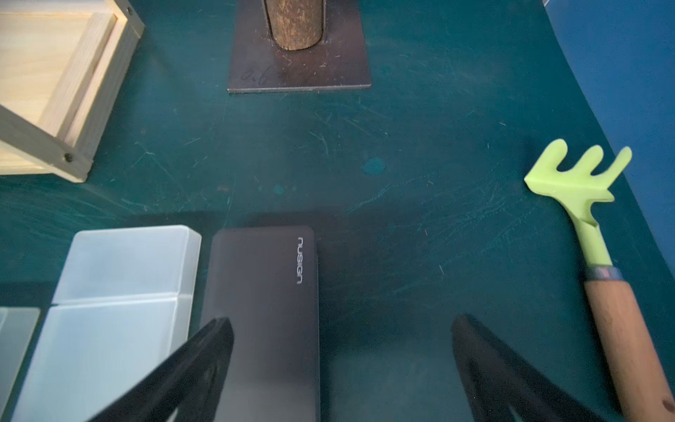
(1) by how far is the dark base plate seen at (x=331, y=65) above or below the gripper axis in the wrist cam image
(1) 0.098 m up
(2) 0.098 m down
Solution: 1
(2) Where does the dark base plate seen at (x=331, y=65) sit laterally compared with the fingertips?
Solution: 0.008 m to the left
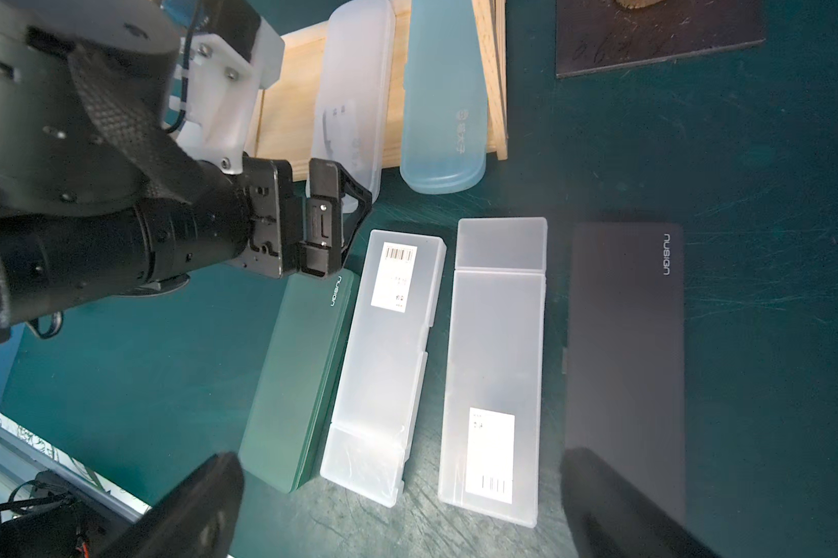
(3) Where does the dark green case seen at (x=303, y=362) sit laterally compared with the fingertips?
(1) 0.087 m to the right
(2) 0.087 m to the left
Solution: 2
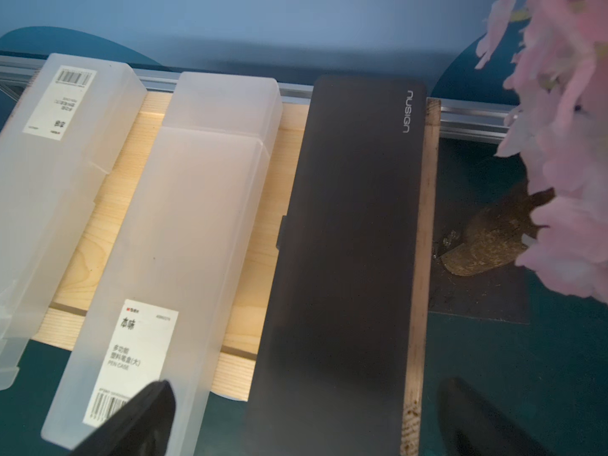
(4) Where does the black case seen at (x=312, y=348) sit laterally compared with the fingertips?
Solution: 0.006 m to the right
